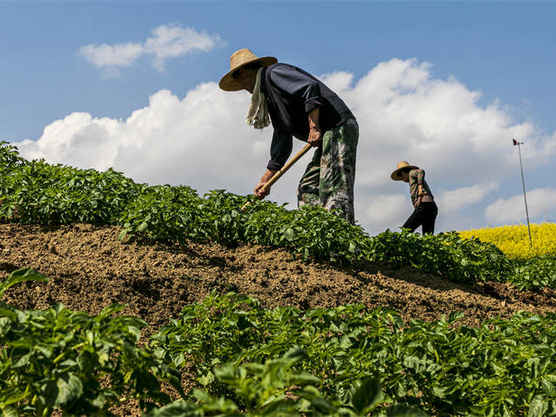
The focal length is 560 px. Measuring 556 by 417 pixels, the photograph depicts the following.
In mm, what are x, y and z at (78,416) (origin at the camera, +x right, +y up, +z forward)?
(-554, -580, 1554)

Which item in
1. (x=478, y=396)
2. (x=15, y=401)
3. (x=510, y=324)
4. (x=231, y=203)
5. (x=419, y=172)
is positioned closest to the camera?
(x=15, y=401)

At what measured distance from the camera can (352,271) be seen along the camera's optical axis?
187 inches

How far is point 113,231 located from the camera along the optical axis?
4.61m

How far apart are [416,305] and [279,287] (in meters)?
1.07

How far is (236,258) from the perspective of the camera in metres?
4.66

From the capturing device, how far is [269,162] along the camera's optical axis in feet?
19.3

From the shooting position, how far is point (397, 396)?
2180 mm

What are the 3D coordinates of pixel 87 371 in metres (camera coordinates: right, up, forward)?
(-0.53, -0.46, 1.56)

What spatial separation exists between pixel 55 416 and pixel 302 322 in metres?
1.09

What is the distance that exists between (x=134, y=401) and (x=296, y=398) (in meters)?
0.74

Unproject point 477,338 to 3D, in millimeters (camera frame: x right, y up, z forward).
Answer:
(882, -572, 2512)

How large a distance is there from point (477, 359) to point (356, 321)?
51 centimetres

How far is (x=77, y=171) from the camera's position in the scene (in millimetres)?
5301

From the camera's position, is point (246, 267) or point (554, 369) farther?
point (246, 267)

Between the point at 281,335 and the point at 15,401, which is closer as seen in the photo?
the point at 15,401

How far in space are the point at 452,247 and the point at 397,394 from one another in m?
3.90

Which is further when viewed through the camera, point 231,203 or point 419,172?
point 419,172

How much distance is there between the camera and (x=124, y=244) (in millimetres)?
4320

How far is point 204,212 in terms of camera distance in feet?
16.2

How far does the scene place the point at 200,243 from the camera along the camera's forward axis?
5.03 m

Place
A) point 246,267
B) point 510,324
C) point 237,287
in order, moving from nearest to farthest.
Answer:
point 510,324
point 237,287
point 246,267

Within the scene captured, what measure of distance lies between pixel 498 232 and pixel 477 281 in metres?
10.1
